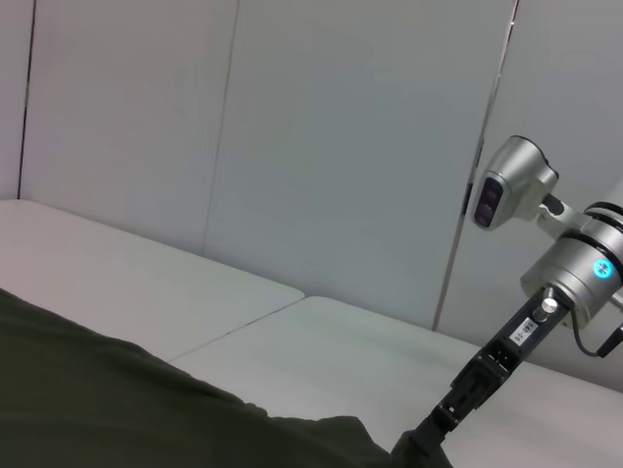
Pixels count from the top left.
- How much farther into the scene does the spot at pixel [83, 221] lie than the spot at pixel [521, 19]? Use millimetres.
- About 295 millimetres.
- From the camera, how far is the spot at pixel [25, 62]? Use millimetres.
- About 1005 millimetres.
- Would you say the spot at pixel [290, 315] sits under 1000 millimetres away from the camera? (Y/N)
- Y.
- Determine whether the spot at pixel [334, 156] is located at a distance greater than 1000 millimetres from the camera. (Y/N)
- N.
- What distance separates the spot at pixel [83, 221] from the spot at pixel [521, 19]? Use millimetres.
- About 727 millimetres.
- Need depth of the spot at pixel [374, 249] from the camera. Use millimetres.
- About 819 millimetres.
